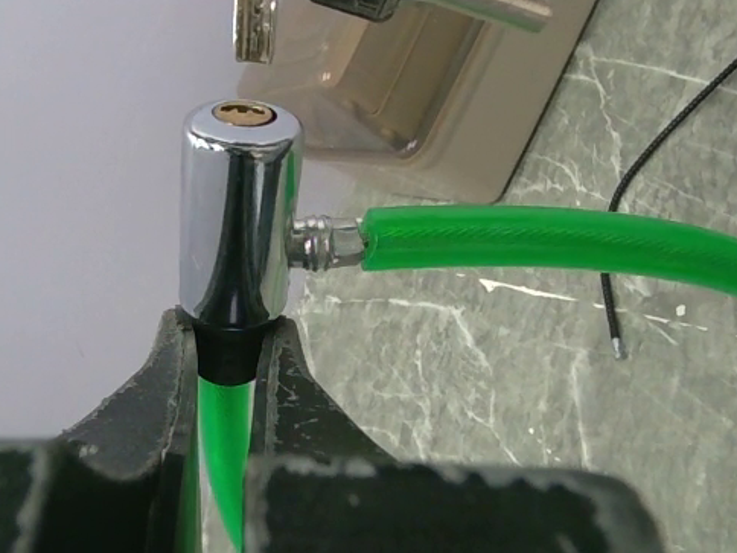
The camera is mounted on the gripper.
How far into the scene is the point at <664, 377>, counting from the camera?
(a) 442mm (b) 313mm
a
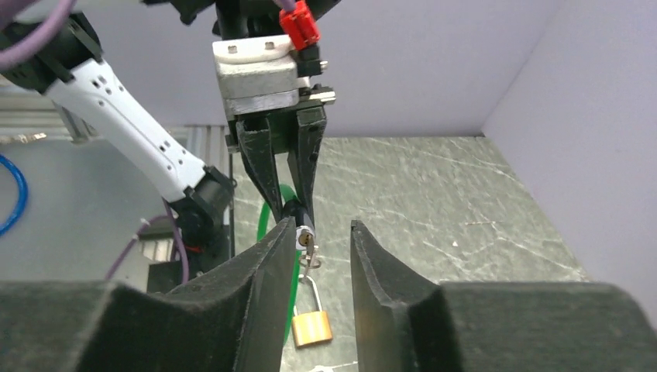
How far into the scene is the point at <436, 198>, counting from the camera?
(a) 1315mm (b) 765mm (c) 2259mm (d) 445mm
b
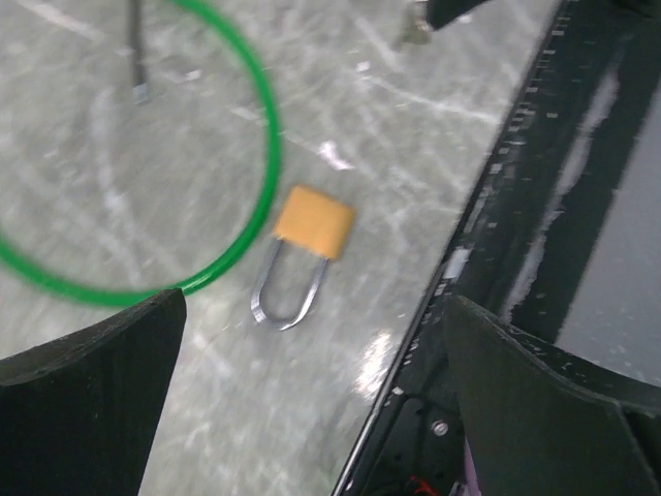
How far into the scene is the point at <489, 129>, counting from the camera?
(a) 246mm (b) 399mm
b
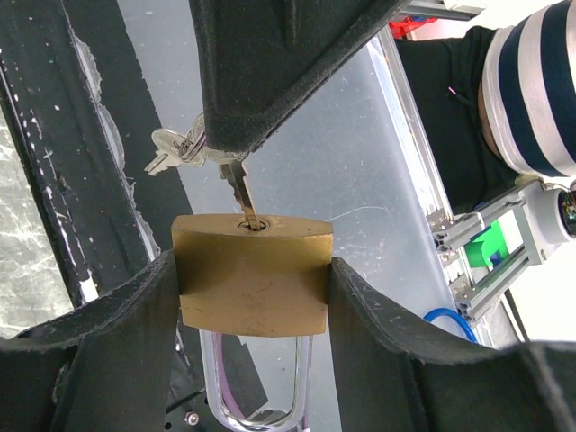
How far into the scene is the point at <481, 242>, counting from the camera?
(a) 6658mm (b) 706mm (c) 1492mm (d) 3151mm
b
